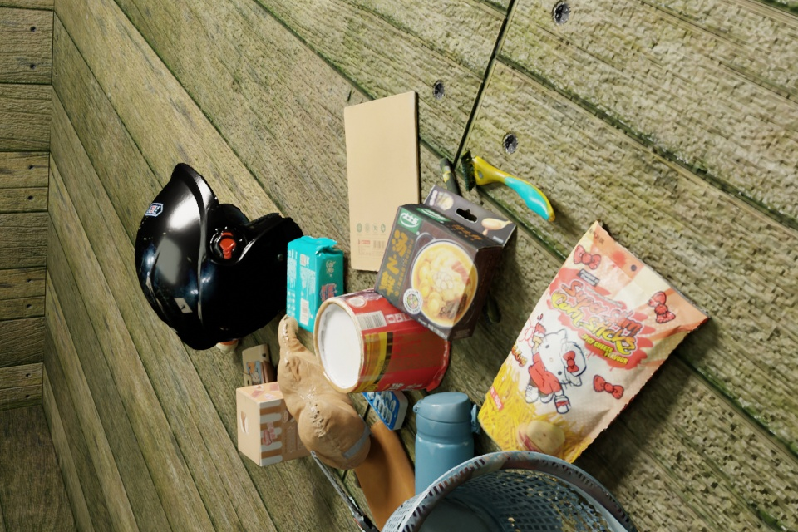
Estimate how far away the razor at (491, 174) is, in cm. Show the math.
Opposite edges: (461, 166), (554, 215)
Physical size across the line of sight ≈ 10.0 cm
Size in pixels = √((554 - 461)² + (215 - 166)²) = 105 px
Focal length ≈ 760 px
Distance = focal length · physical size / size in pixels = 760 · 10.0 / 105 = 72.4 cm
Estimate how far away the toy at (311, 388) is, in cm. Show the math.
Opposite edges: (278, 326), (363, 461)
Physical size across the line of sight ≈ 20.5 cm
Size in pixels = √((363 - 278)² + (461 - 326)²) = 160 px
Distance = focal length · physical size / size in pixels = 760 · 20.5 / 160 = 97.4 cm
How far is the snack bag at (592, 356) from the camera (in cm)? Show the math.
Opposite edges: (653, 269), (499, 448)
Physical size across the line of sight ≈ 20.3 cm
Size in pixels = √((653 - 499)² + (448 - 269)²) = 236 px
Distance = focal length · physical size / size in pixels = 760 · 20.3 / 236 = 65.4 cm
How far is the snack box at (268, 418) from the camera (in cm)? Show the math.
Opposite edges: (256, 384), (274, 464)
Physical size across the line of sight ≈ 11.5 cm
Size in pixels = √((274 - 256)² + (464 - 384)²) = 82 px
Distance = focal length · physical size / size in pixels = 760 · 11.5 / 82 = 106.6 cm
